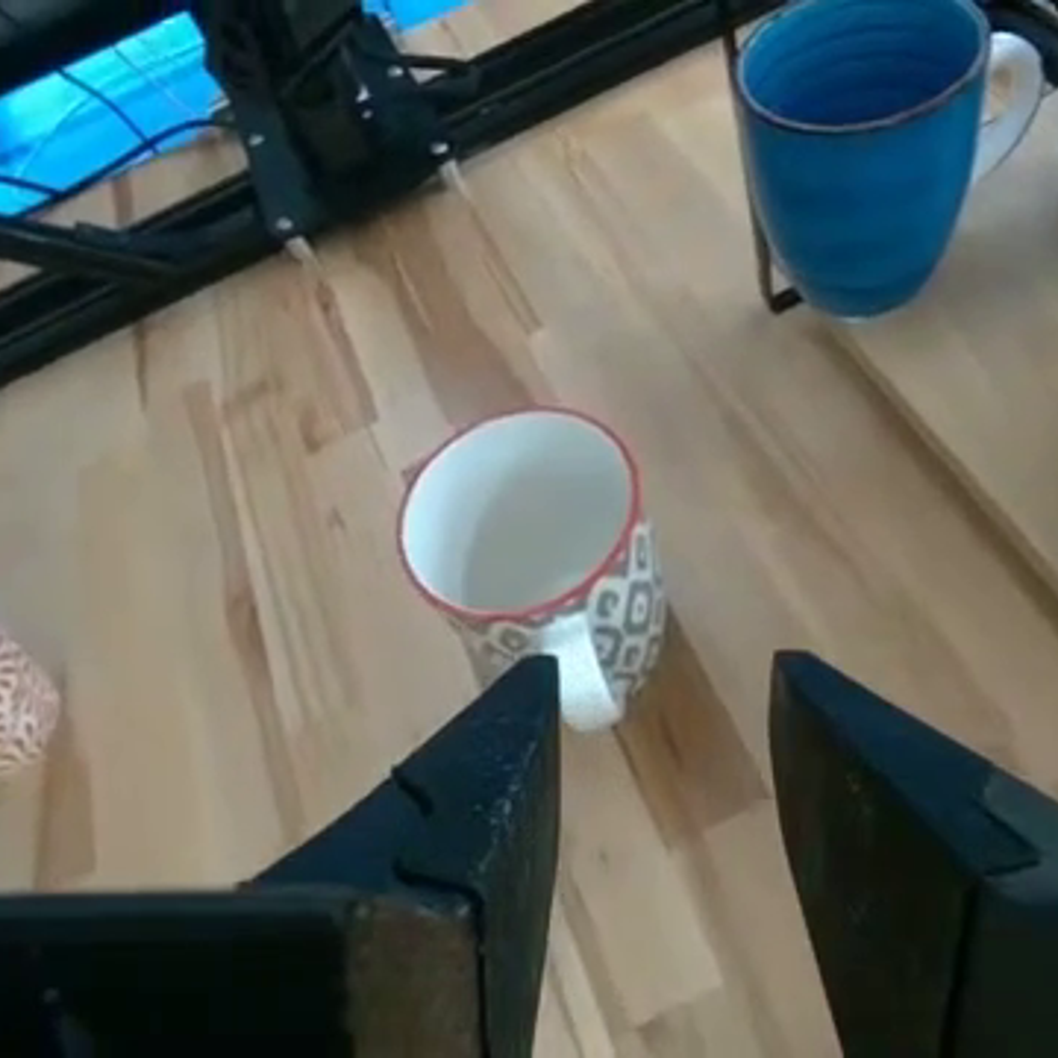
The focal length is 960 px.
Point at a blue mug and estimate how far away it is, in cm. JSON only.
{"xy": [865, 72], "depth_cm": 37.0}
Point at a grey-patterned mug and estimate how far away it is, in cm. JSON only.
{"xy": [524, 533], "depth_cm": 36.4}
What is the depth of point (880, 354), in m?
0.391
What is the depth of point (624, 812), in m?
0.363
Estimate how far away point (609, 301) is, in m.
0.511
